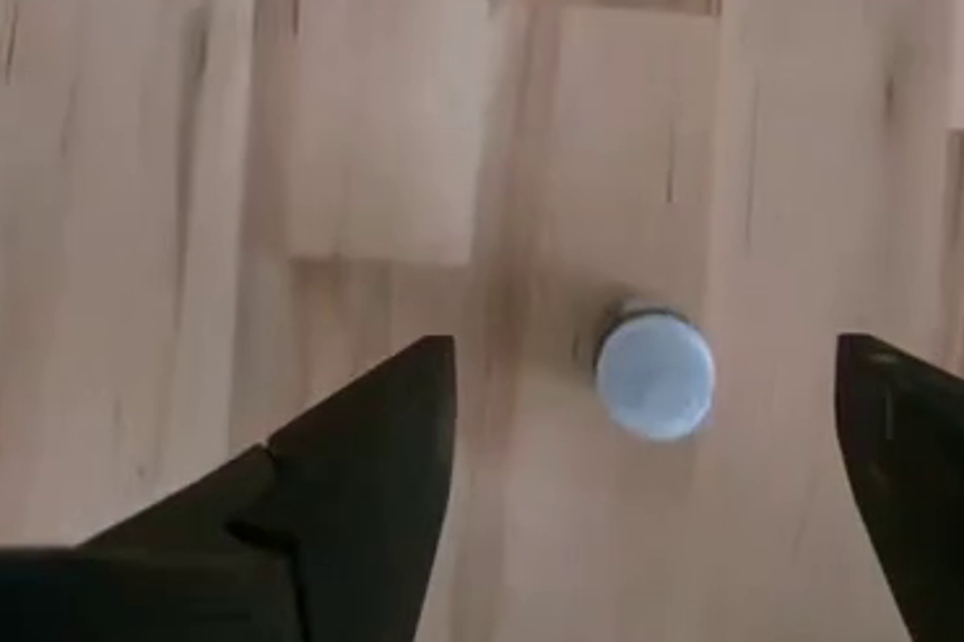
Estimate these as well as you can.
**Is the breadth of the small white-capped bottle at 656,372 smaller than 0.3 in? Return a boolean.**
false

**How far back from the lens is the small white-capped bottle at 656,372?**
about 0.124 m

